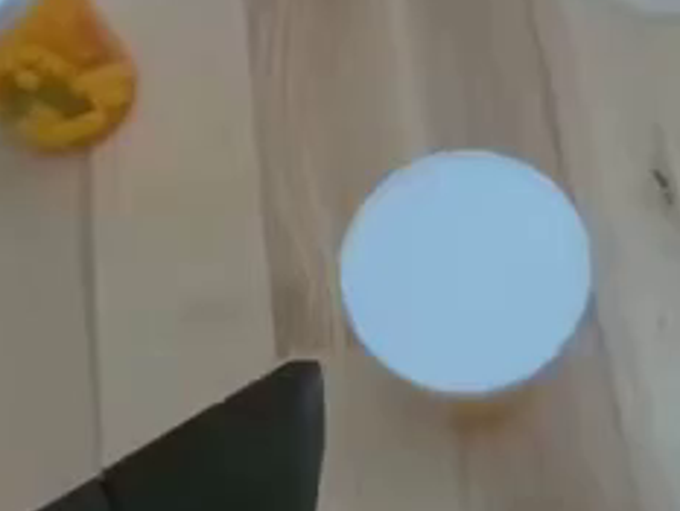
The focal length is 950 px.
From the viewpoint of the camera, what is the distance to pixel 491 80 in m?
0.250

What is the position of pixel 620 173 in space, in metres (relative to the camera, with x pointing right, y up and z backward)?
(0.072, 0.021, -0.237)

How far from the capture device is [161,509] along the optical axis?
7.1 cm

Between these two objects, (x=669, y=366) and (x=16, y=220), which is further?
(x=16, y=220)

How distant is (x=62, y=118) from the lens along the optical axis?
0.248 m

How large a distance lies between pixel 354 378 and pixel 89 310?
0.229 ft

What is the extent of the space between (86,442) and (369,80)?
116 millimetres

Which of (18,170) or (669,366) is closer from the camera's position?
(669,366)

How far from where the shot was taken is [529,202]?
0.555 feet

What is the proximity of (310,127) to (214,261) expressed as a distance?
43 millimetres

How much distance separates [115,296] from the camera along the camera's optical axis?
9.76 inches

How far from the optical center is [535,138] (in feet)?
0.799

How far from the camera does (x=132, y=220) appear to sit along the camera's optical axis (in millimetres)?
254

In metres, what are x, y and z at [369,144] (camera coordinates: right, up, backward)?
(0.008, 0.029, -0.250)

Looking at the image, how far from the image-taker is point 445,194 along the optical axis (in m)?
0.173

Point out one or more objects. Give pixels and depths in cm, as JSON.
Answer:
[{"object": "lone bottle", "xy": [465, 273], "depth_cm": 16.7}]

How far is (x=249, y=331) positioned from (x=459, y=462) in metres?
0.061

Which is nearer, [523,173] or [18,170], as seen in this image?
[523,173]
